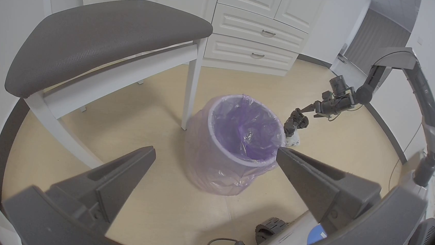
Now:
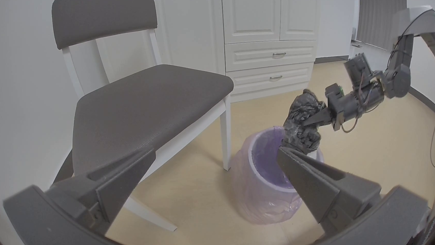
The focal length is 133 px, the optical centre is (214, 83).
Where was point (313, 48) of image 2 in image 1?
[303, 40]
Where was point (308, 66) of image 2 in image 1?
[292, 56]
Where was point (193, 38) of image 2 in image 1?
out of view
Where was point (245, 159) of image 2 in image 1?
[204, 119]
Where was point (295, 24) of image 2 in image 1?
[294, 10]
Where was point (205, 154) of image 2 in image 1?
[166, 109]
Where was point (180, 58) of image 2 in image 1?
[165, 3]
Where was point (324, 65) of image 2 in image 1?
[306, 63]
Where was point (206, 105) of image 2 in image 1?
[174, 37]
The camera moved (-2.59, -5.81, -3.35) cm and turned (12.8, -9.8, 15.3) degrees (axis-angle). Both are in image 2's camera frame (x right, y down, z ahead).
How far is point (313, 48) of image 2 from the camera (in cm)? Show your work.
Same point in image 1: (303, 40)
Lens distortion: too large to triangulate
Depth by eye ≈ 91.3 cm
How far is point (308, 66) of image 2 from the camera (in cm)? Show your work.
Same point in image 1: (292, 56)
Lens distortion: too large to triangulate
Depth by eye ≈ 98.5 cm
